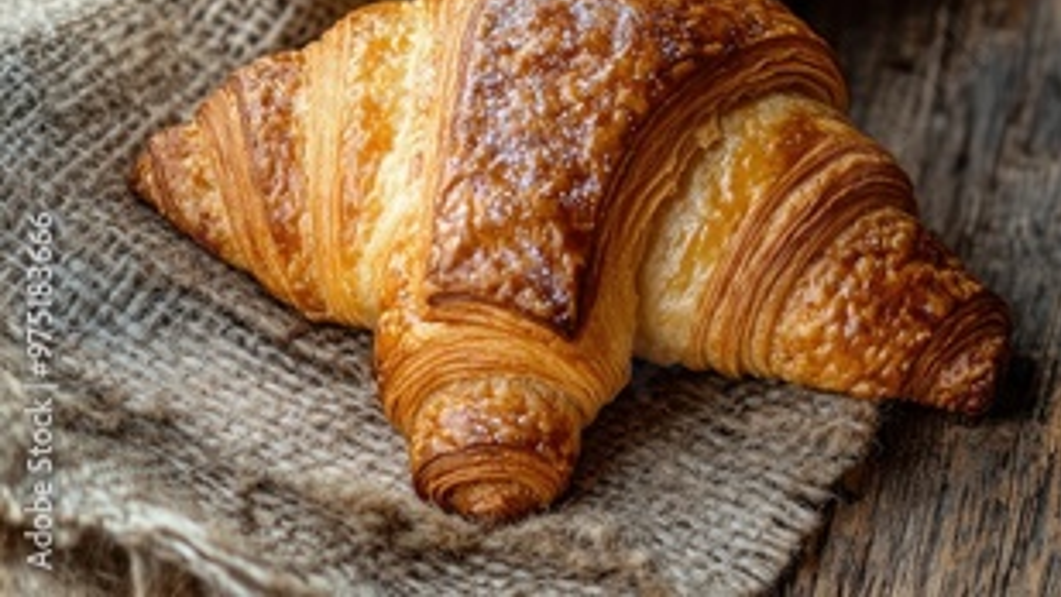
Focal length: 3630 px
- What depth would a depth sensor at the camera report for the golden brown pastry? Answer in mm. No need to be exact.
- 596 millimetres
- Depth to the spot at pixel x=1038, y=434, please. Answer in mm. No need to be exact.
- 631 millimetres
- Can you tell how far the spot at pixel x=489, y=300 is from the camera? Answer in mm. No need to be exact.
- 593 millimetres
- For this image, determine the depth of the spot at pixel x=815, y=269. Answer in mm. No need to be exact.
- 612 millimetres
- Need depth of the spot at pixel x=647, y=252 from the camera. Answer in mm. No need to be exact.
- 613 millimetres
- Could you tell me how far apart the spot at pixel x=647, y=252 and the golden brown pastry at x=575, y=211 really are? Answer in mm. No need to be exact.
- 21 millimetres
